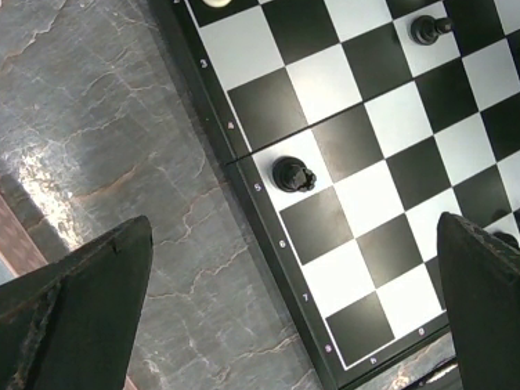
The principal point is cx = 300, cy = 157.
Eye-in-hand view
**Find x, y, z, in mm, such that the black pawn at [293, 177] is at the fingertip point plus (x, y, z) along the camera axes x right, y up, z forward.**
(-1, 10, 109)

